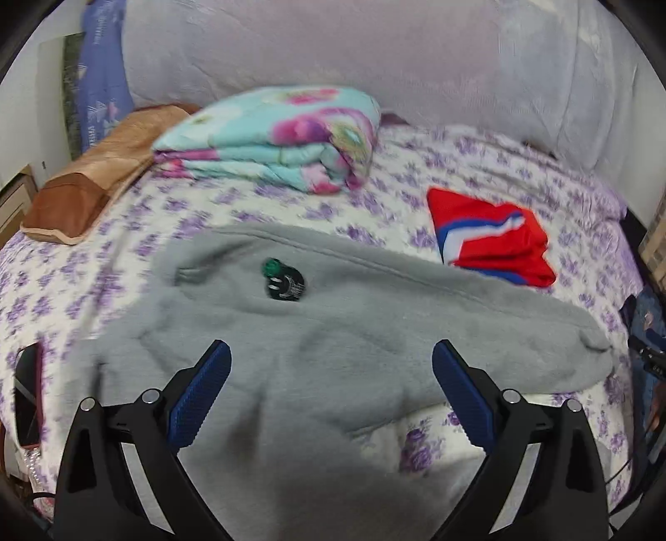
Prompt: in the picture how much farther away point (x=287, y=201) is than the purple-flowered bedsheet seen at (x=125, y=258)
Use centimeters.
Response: Roughly 11.0 cm.

